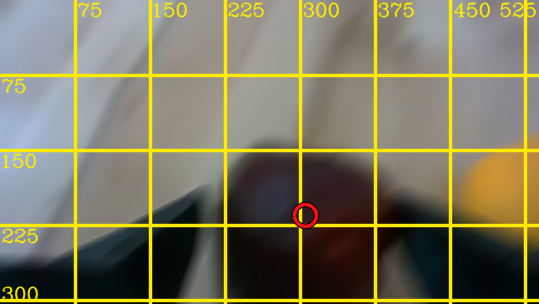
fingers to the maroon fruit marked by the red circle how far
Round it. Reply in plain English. The maroon fruit marked by the red circle is located 3 cm from the end effector's fingertips.
